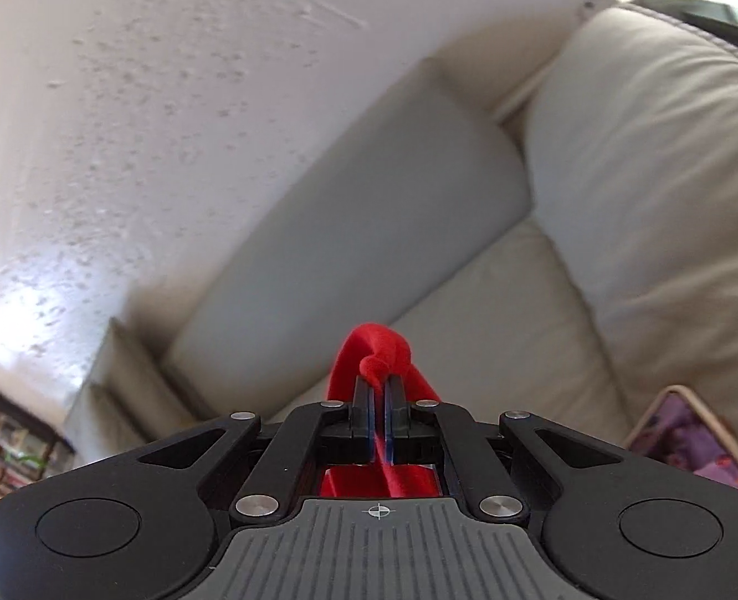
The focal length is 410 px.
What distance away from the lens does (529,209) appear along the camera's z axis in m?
0.528

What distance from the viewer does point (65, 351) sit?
1.119m

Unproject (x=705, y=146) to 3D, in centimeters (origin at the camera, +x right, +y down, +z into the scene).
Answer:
(26.1, -11.9, 22.5)

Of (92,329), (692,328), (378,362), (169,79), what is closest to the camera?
(378,362)

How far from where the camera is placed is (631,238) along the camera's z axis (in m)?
0.294

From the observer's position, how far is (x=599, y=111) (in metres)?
0.358

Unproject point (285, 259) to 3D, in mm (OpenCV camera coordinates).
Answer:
(-148, -70, 715)

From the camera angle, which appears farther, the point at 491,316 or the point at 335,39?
the point at 335,39

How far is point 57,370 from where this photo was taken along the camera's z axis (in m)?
1.187

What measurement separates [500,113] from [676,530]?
0.713 meters

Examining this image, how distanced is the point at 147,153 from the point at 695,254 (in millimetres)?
878

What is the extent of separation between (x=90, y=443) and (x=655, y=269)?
1253mm

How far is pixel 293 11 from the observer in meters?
0.555

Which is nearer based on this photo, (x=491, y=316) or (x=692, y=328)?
(x=692, y=328)

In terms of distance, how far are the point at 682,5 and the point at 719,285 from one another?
0.609m

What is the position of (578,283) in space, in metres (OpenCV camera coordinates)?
(0.223, -0.018, 0.400)

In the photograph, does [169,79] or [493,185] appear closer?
[493,185]

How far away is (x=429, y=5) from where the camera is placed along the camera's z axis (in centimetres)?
54.6

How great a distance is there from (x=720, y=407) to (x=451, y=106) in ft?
1.642

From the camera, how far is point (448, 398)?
45.4 centimetres

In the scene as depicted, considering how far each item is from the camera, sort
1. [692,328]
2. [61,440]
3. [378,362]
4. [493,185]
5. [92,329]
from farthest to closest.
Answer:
[61,440]
[92,329]
[493,185]
[692,328]
[378,362]

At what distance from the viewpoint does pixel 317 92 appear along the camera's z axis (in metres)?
0.649

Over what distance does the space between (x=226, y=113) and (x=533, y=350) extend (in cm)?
64.3
